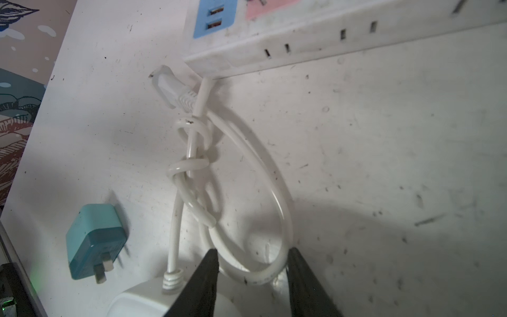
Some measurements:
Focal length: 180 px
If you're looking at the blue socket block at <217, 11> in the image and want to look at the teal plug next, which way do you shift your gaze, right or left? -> left
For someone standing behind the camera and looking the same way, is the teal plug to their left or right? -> left
